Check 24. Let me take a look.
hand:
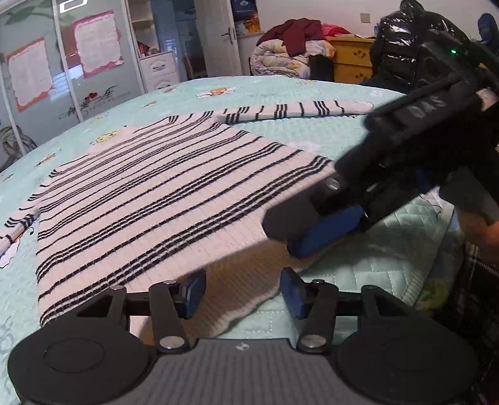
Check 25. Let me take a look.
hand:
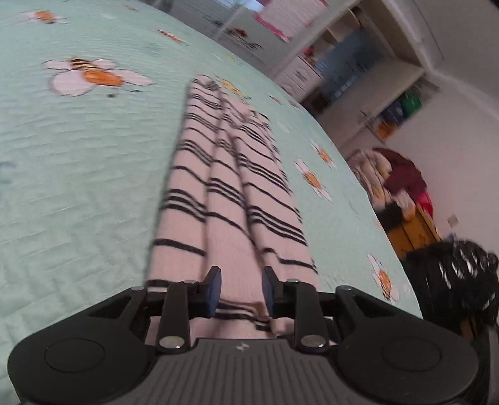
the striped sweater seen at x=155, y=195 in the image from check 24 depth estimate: 277 millimeters
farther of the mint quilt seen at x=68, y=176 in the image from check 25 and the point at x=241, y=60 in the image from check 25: the point at x=241, y=60 in the image from check 25
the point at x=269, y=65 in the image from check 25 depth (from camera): 2090 millimeters
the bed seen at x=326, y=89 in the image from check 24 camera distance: 711 millimeters
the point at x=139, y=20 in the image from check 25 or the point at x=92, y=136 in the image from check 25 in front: the point at x=92, y=136 in the image from check 25
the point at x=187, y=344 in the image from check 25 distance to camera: 60 millimeters
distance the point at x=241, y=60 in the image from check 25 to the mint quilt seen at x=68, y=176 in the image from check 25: 1339 millimeters
